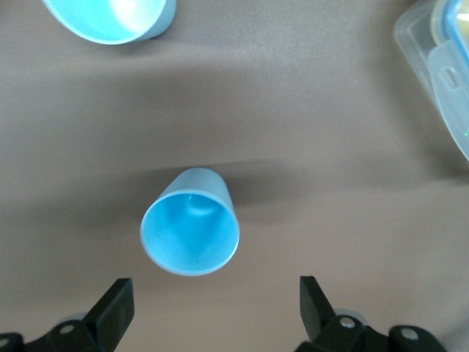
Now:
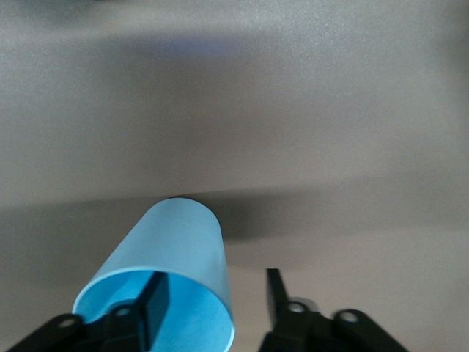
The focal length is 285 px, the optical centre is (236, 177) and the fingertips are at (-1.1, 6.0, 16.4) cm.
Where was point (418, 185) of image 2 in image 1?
[362, 157]
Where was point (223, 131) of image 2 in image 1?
[228, 122]
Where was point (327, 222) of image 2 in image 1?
[301, 186]
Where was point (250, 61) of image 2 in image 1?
[247, 76]
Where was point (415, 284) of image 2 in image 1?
[368, 233]
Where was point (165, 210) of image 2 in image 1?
[192, 172]
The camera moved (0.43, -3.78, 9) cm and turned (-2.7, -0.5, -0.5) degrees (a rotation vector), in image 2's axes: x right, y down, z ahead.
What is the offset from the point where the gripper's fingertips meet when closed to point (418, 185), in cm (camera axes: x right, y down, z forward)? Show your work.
In image 1: (362, 157)
Lens distortion: small
Corrected for the turn = (362, 157) rotated by (2.7, 0.5, 0.5) degrees = (366, 144)
Disparity in x = 366 − 418 = -52 px
Pixels from centre = 366 − 236 = 130 px
Depth = (focal length × move right − pixels from centre × move ahead) ÷ disparity = (285 × 0.43 − 130 × 9) ÷ (-52) = (122.55 − 1170) ÷ (-52) = -1047.45 ÷ (-52) = 20.1 cm
Right of the camera ≈ 13.0 cm
Down from the camera ≈ 0.6 cm
From the fingertips = (right, down, depth) − fingertips = (13.0, 0.6, 20.1) − (-1.1, 6.0, 16.4) = (14.1, -5.4, 3.7) cm
Between the fingers? no
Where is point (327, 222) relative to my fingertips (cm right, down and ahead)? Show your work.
In image 1: (301, 186)
Lens distortion: small
Corrected for the turn = (301, 186) rotated by (2.7, 0.5, 0.5) degrees = (304, 173)
Disparity in y = 173 − 222 = -49 px
Pixels from centre = 173 − 177 = -4 px
Depth = (focal length × move down − pixels from centre × move ahead) ÷ disparity = (285 × (-3.78) − (-4) × 9) ÷ (-49) = (-1077.3 − (-36)) ÷ (-49) = -1041.3 ÷ (-49) = 21.3 cm
Right of the camera = (x − centre x) × depth ÷ focal length = (327 − 236) × 21.3 ÷ 285 = 6.8 cm
Down from the camera = (y − centre y) × depth ÷ focal length = (222 − 177) × 21.3 ÷ 285 = 3.4 cm
From the fingertips = (right, down, depth) − fingertips = (6.8, 3.4, 21.3) − (-1.1, 6.0, 16.4) = (7.9, -2.6, 4.9) cm
Between the fingers? no
